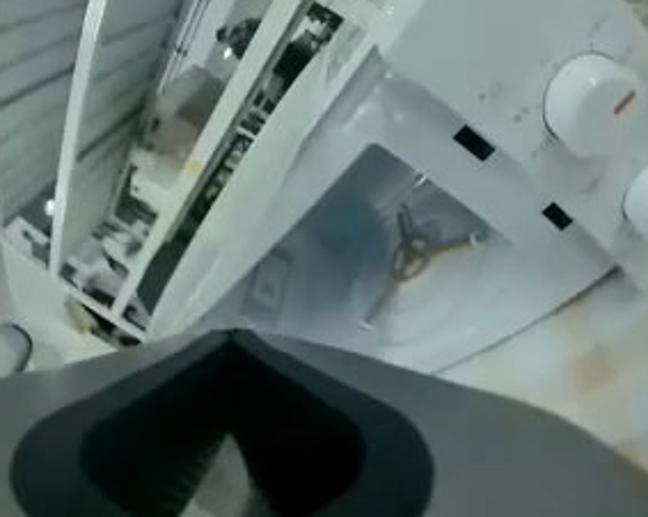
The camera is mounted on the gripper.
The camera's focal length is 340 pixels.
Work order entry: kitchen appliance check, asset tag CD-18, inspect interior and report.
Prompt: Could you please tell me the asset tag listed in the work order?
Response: The asset tag listed is CD-18.

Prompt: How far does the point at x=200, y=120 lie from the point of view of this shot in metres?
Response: Somewhere near 1.062 m.

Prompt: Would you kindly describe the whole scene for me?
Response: A white microwave stands open, showing a three-armed turntable support inside with no glass plate on it. White round knobs are on its front at the right, and cluttered shelves are visible at the left. A dark grey part of the gripper fills the bottom of the view.

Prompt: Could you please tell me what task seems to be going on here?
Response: Reaching toward an open microwave

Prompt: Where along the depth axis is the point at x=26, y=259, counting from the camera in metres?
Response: It's roughly 1.542 m from the lens.

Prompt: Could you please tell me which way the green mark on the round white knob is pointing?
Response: The mark is red-orange, not green; it points toward the upper right.

